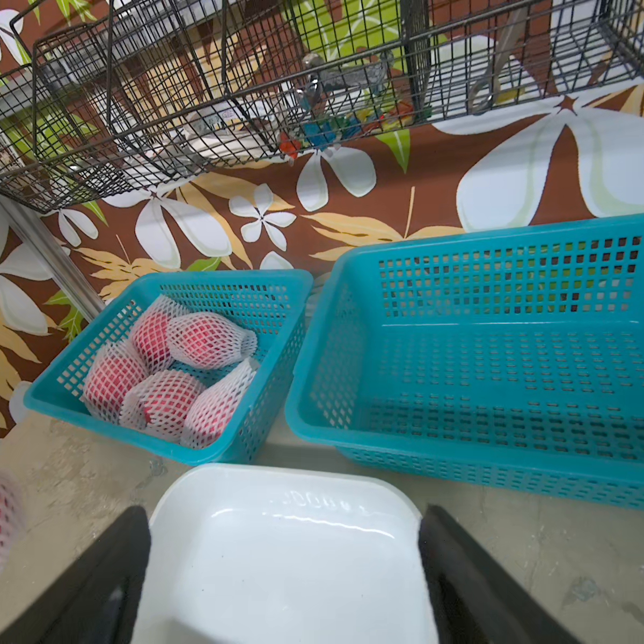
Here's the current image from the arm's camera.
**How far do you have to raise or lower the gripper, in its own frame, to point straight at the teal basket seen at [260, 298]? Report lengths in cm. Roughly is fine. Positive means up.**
-12

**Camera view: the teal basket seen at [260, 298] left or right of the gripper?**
left

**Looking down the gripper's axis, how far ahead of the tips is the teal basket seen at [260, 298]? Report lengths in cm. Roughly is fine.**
42

